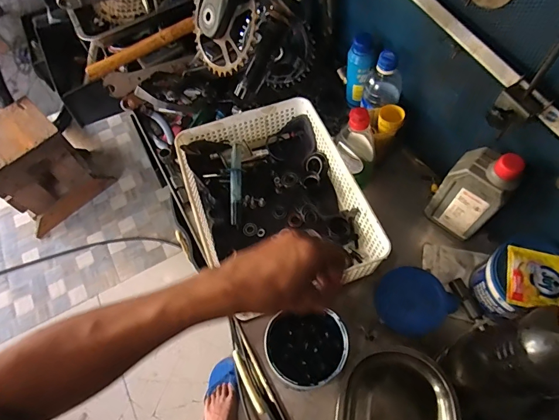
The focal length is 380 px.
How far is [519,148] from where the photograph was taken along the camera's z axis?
1.632 ft

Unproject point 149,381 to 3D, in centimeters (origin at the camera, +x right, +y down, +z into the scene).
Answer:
(-44.7, 59.1, 130.9)

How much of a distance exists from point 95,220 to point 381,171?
4.440 feet

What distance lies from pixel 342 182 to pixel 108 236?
1278mm

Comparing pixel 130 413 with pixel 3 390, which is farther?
pixel 130 413

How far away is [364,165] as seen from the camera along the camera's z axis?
24.69 inches

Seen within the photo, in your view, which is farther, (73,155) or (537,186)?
(73,155)

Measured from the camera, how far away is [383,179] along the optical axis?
0.661 m

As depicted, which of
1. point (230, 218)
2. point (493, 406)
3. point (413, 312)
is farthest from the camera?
point (230, 218)

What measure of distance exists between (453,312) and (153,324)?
445 millimetres

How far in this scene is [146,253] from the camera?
1.555 m

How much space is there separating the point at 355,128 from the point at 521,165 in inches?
8.68

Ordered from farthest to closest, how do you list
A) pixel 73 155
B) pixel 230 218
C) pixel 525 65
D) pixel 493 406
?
1. pixel 73 155
2. pixel 230 218
3. pixel 493 406
4. pixel 525 65

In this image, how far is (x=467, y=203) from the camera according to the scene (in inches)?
21.19

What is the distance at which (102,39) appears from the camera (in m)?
0.770

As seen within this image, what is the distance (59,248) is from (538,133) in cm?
164.3

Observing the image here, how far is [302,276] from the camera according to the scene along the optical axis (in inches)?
14.07

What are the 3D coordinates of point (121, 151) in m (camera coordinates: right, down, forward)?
(-0.753, -0.281, 1.812)

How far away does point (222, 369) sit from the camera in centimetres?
129.3

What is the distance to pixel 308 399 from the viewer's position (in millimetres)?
524

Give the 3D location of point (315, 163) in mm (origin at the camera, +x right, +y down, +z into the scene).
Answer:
(63, -82, 667)

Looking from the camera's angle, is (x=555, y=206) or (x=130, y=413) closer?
(x=555, y=206)

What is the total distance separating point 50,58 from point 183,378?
3.548 feet
